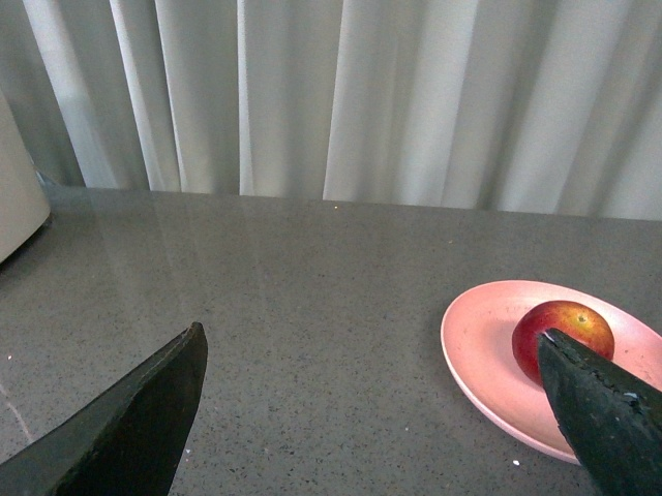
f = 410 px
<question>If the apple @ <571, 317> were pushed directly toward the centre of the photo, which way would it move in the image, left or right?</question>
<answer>Left</answer>
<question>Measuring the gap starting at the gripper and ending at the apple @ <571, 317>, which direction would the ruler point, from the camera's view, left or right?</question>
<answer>Right</answer>
